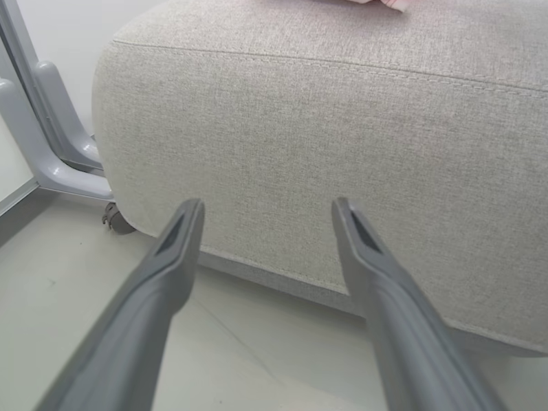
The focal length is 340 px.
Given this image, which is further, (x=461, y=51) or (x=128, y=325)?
(x=461, y=51)

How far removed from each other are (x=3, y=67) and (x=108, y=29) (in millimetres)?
231

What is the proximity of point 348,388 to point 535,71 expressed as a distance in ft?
1.18

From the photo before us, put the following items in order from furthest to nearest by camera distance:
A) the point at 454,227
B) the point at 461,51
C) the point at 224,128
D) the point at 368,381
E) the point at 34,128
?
the point at 34,128
the point at 368,381
the point at 224,128
the point at 454,227
the point at 461,51

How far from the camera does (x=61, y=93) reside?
1.859 ft

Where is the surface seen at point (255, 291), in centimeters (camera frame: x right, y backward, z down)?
(-2.6, -48.7, 12.1)

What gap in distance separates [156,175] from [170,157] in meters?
0.04

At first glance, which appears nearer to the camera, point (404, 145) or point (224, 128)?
point (404, 145)

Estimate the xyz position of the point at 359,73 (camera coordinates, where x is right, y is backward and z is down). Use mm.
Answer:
(61, -231, -94)

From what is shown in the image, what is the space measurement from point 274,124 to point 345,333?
0.998 ft

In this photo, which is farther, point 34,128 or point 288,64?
point 34,128

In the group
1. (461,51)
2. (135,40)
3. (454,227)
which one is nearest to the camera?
(461,51)

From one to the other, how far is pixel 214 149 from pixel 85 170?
1.448 feet

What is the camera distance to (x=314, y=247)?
0.31m

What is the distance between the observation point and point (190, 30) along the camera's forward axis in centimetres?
28.3

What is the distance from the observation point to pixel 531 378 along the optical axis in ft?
1.26

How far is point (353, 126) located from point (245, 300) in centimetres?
32.0

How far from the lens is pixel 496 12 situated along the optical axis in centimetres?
24.4

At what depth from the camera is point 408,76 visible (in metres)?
0.22

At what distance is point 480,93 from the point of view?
20.9 cm

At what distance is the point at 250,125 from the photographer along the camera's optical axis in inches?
10.41

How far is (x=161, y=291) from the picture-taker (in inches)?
3.06

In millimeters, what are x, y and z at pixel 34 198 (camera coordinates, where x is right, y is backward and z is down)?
(-458, -639, -12)
